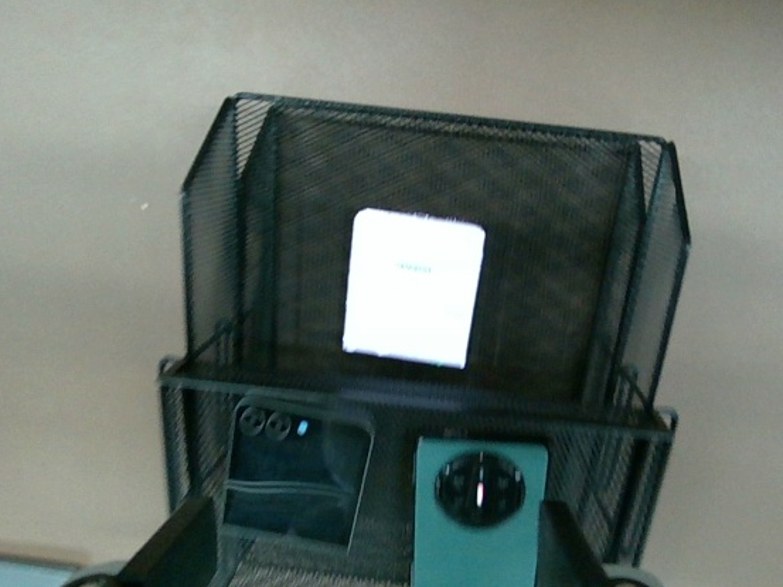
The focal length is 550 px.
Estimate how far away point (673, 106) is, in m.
0.353
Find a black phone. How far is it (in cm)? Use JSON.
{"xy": [299, 468], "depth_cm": 29.4}
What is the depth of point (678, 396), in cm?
41.2
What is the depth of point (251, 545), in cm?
41.4
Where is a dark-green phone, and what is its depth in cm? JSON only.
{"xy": [479, 560], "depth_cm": 29.8}
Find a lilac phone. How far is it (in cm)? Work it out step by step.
Pixel: (412, 289)
Edges: (401, 360), (421, 216)
Span in pixels = √((421 - 401)² + (360 - 216)²) = 145 px
True span ≈ 10.8 cm
Depth = focal length × true span / span in pixels = 550 × 10.8 / 145 = 41.0 cm
